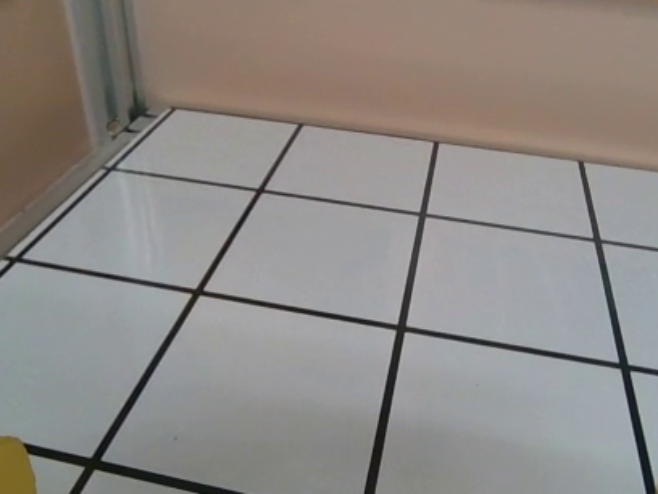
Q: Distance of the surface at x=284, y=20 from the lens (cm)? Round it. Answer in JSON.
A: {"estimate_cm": 47}
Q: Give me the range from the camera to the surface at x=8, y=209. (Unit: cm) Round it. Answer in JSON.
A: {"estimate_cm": 41}
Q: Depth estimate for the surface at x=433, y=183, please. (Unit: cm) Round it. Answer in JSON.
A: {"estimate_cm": 41}
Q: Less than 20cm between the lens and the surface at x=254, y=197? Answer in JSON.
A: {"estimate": false}
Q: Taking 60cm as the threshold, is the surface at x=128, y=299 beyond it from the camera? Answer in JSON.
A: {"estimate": false}
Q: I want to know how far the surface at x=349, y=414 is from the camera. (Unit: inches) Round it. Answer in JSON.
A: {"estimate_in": 10}
